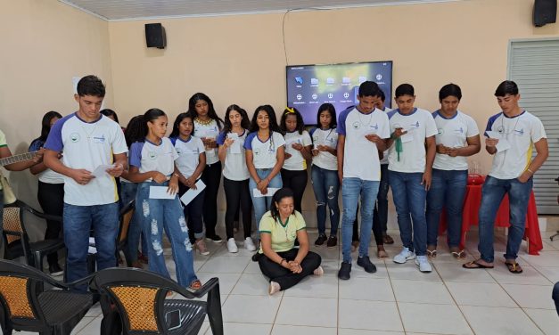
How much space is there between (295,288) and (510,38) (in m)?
3.59

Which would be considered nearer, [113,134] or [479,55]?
[113,134]

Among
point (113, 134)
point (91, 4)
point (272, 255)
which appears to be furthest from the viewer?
point (91, 4)

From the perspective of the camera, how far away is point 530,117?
3086mm

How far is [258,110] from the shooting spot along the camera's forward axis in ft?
12.2

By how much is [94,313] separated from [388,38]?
157 inches

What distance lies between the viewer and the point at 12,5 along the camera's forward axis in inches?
131

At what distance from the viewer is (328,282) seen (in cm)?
317

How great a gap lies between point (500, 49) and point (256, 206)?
3.22m

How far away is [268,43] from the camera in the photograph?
456 centimetres

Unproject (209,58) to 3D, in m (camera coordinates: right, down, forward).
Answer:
(-0.86, -1.35, 4.68)

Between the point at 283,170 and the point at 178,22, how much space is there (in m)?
2.29

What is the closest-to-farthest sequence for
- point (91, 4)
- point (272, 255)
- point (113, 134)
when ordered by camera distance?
point (113, 134) < point (272, 255) < point (91, 4)

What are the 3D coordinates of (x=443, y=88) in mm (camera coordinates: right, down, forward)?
(1441, -693, 3332)

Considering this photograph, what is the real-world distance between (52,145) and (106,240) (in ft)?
2.42

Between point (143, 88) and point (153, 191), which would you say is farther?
point (143, 88)

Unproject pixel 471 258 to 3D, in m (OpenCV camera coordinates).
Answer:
(1.84, 0.88, 3.64)

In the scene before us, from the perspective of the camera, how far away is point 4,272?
1.62 m

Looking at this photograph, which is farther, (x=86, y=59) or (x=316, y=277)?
(x=86, y=59)

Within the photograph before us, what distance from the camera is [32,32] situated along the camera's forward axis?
140 inches

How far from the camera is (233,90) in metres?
4.68

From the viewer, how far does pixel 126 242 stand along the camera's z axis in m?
3.27

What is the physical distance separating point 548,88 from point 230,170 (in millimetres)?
3639
